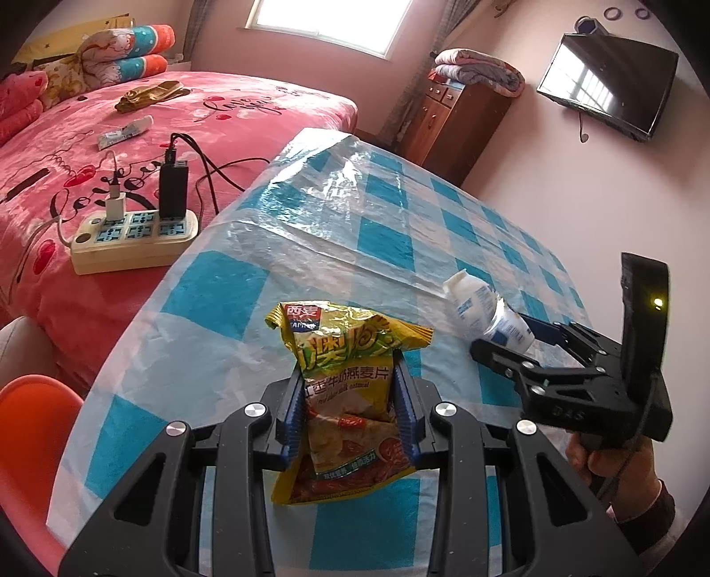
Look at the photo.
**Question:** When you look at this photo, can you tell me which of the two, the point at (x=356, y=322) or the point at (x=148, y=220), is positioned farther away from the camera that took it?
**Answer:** point at (x=148, y=220)

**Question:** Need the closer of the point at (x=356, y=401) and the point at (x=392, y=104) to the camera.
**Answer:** point at (x=356, y=401)

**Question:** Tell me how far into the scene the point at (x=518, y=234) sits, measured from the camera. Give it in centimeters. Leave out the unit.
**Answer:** 45.6

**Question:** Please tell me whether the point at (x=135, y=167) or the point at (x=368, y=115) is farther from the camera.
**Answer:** point at (x=368, y=115)

